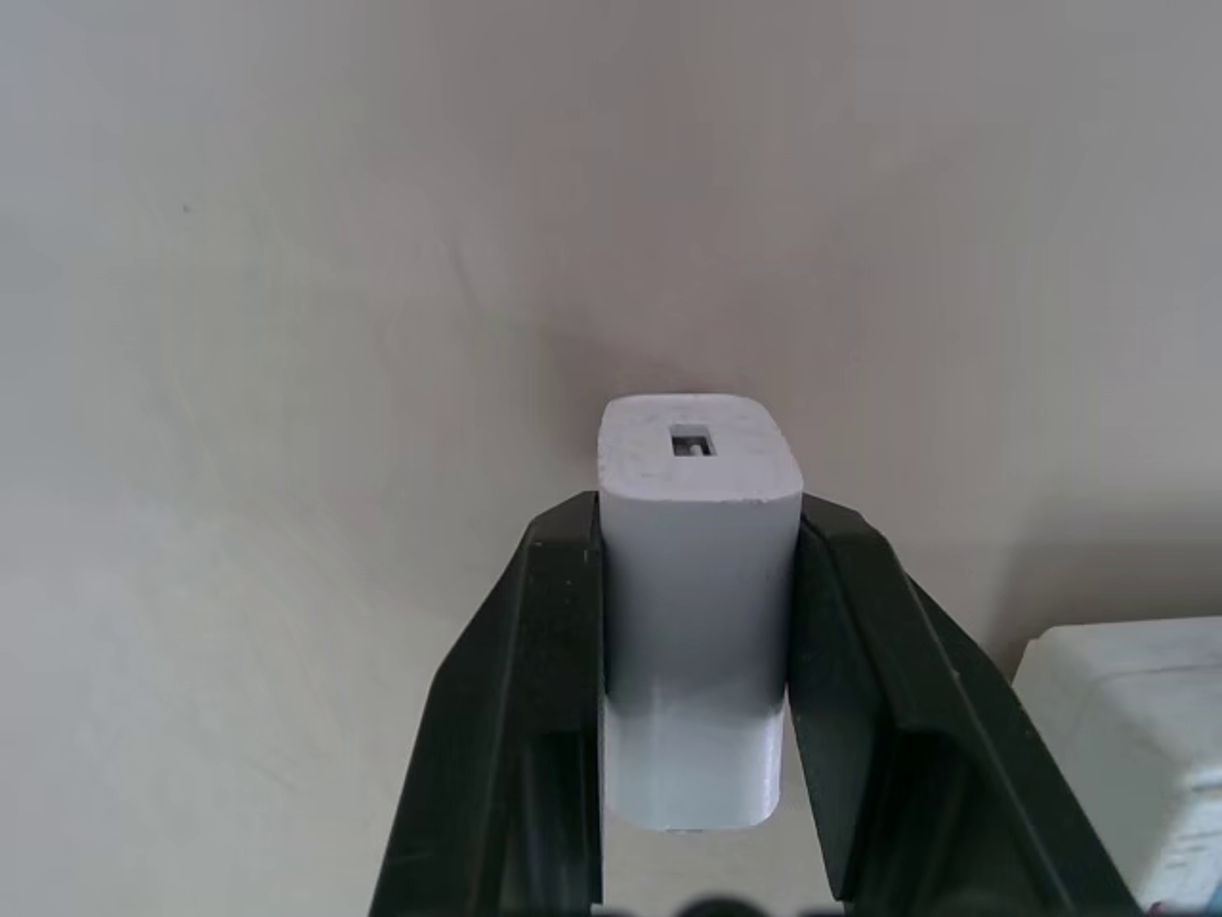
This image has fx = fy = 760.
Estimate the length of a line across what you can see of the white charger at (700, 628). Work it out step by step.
Actual size ≈ 5.4 cm
Endpoints: (700, 396), (700, 830)
Size in the image = 830 − 396 = 434 px
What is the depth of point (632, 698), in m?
0.086
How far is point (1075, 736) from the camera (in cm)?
11.7
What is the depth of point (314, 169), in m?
0.093
